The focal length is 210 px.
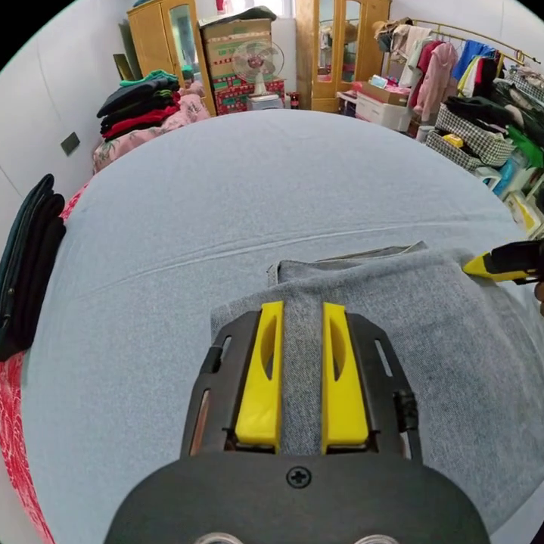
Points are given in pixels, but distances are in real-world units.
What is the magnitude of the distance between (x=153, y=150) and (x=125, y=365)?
55.9 centimetres

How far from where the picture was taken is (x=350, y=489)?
0.032m

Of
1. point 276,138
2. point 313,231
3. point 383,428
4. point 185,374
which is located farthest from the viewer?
point 276,138

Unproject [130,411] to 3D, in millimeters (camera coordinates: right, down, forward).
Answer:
(-149, 129, 159)

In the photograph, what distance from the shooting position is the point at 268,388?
7.1 cm

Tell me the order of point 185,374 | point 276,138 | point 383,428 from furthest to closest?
point 276,138
point 185,374
point 383,428

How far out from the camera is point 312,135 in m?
0.406

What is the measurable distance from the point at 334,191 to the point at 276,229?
4.38 inches

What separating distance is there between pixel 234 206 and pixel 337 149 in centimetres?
23.3

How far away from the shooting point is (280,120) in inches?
18.91

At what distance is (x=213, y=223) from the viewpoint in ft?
0.903

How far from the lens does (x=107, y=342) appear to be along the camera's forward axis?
8.07 inches

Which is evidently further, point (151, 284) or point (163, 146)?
point (163, 146)

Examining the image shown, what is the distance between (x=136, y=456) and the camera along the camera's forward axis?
0.438 ft

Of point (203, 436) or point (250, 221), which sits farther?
point (250, 221)

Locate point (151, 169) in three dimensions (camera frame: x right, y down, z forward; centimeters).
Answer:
(-27.1, -23.8, 42.3)

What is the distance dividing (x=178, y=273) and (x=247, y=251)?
87mm

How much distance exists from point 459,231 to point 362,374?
29.9cm

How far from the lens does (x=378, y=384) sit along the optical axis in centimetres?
6.7

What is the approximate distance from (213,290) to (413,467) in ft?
0.682

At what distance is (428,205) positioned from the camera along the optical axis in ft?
0.862

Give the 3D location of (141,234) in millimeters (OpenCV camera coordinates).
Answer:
(-197, -63, 295)

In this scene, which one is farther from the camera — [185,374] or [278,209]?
[278,209]
